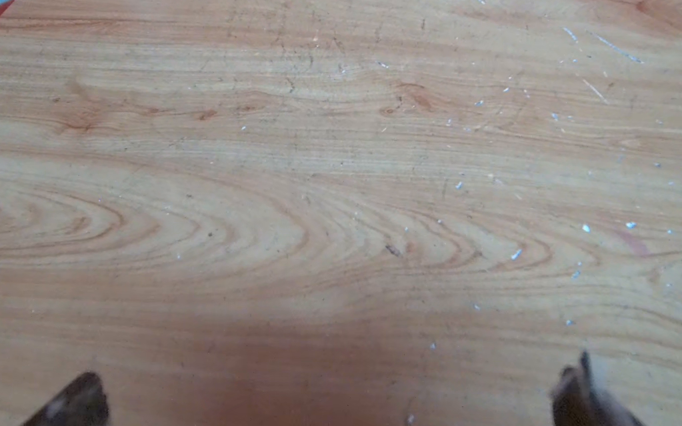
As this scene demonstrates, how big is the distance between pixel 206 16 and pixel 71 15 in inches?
3.84

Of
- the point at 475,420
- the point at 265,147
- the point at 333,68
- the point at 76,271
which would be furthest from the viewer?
the point at 333,68

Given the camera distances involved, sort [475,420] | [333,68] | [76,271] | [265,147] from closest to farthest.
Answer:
[475,420]
[76,271]
[265,147]
[333,68]

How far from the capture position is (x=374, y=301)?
7.26 inches

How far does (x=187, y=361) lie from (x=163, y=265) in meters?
0.040

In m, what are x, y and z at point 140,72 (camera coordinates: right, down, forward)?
(-0.121, -0.080, 0.256)

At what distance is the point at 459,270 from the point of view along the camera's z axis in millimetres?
190

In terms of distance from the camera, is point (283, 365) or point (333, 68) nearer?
point (283, 365)

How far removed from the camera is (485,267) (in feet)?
0.625

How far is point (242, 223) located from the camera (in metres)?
0.203

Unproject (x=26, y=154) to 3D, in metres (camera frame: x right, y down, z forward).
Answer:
(-0.165, -0.029, 0.227)

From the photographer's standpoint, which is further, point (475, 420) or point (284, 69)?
point (284, 69)

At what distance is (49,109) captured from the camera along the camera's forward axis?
0.797 ft

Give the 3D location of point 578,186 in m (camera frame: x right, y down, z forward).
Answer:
(0.107, -0.013, 0.208)

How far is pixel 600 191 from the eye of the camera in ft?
0.678

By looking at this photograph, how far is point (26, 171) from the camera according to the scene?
0.221 meters

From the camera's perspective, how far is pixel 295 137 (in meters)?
0.228

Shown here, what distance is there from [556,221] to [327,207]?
9.8 cm

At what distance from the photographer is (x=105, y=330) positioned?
0.181 m

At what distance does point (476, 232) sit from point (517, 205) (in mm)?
24

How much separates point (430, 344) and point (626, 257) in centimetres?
8.8

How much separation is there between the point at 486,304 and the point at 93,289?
0.159 metres

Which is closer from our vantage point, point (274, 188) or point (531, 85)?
point (274, 188)
